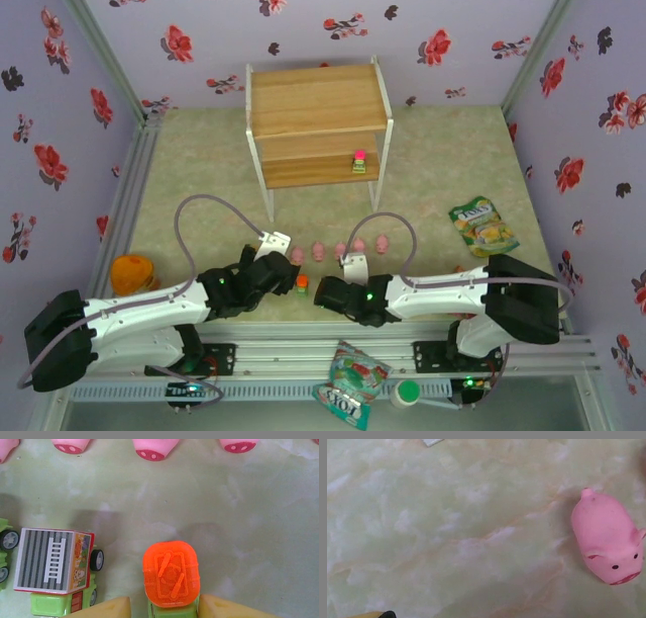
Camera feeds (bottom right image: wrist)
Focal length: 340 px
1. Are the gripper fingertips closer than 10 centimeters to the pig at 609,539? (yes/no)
Yes.
